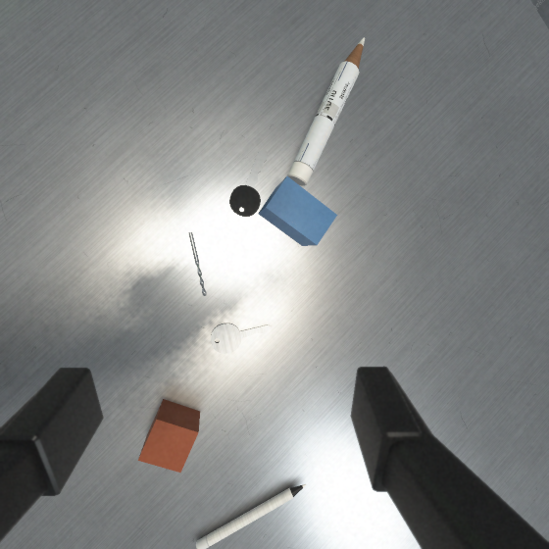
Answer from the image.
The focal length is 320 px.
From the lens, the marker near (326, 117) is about 25cm away.
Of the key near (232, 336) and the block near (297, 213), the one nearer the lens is the block.
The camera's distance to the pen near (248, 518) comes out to 28cm.
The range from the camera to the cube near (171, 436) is 23cm.
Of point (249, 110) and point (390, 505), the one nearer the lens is point (249, 110).
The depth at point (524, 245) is 32cm.
